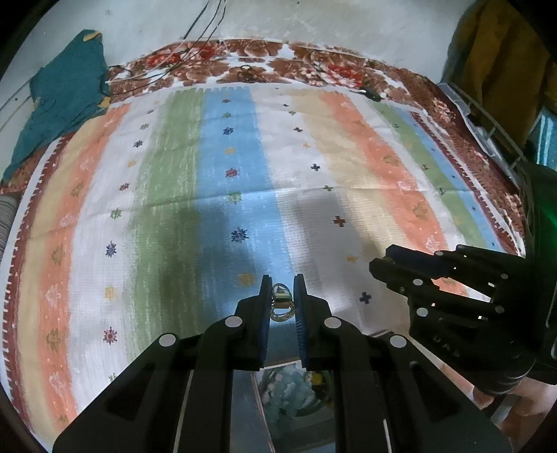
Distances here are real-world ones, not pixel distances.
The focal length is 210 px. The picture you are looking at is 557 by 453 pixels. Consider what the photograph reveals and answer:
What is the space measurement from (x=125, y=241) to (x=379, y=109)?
73.4 centimetres

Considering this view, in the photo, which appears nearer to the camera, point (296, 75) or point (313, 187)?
point (313, 187)

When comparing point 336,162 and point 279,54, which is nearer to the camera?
point 336,162

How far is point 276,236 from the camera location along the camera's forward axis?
0.280 meters

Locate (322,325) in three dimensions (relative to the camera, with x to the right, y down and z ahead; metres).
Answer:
(0.015, 0.036, 0.074)

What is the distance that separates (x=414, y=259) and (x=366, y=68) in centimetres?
90.0

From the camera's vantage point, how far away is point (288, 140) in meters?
0.384

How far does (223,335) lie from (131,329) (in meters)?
0.208

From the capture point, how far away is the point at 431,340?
77 millimetres

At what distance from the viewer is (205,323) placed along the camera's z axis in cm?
21.0

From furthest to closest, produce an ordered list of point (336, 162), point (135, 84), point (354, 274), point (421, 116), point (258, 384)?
1. point (421, 116)
2. point (135, 84)
3. point (336, 162)
4. point (354, 274)
5. point (258, 384)

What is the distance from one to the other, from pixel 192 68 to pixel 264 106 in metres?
0.358

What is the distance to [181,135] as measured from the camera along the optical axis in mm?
356

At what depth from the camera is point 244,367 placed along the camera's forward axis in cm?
6.3

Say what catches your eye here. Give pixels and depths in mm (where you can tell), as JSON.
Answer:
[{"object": "green stone", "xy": [281, 302], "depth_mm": 114}, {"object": "yellow cloth", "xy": [501, 59]}, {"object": "striped bedspread", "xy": [226, 194], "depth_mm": 300}, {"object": "teal cloth", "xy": [59, 104]}]

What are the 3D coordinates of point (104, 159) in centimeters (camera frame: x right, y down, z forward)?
(-35.6, -14.2, 30.0)

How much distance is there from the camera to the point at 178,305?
21.3cm

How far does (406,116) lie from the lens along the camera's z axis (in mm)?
587
